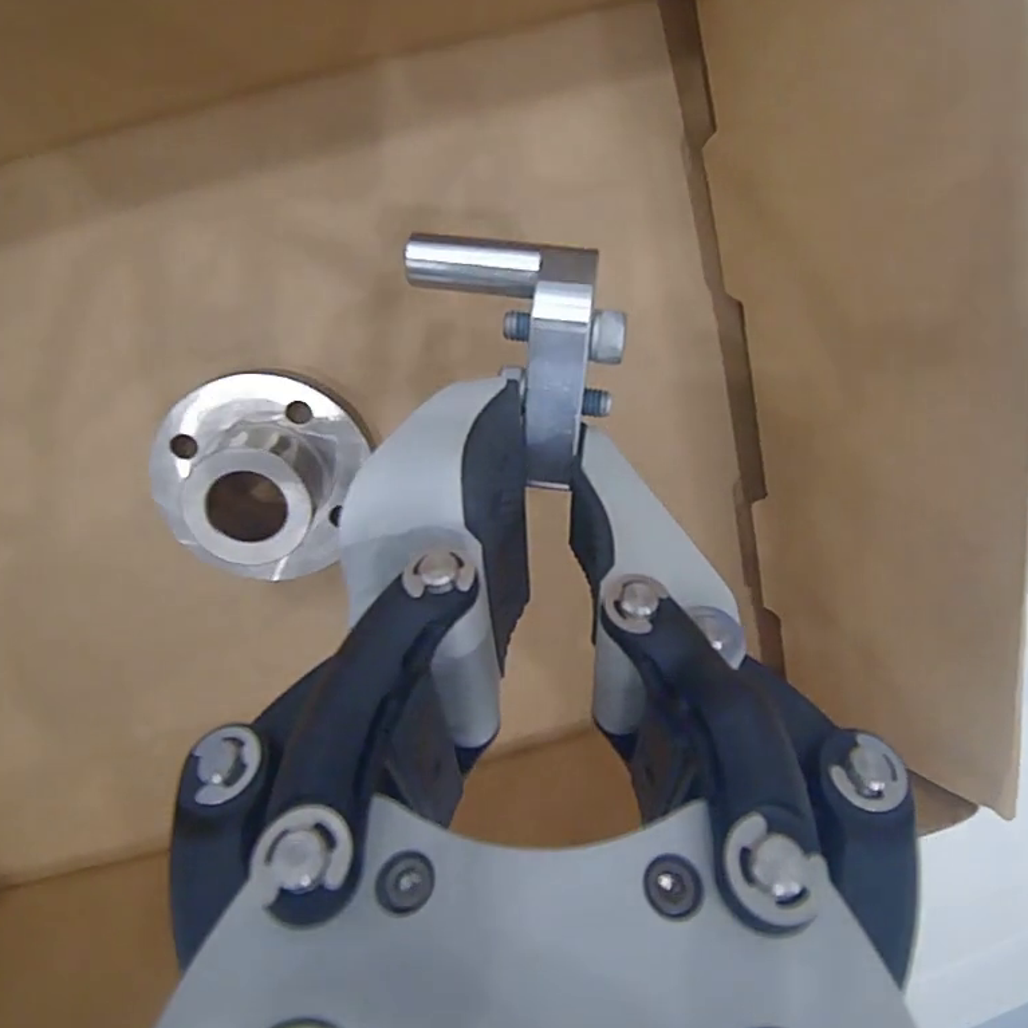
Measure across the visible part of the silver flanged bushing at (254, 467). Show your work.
True span ≈ 5.1 cm
Endpoints: (225, 567), (282, 376)
Apparent span = √((282 - 225)² + (567 - 376)²) = 199 px
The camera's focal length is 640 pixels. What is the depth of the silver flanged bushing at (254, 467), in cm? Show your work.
Depth = focal length · true span / apparent span = 640 · 5.1 / 199 = 16.4 cm
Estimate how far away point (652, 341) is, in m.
0.174
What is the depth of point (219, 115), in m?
0.146
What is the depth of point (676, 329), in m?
0.174
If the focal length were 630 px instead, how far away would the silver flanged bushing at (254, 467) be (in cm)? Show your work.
Depth = focal length · true span / apparent span = 630 · 5.1 / 199 = 16.1 cm
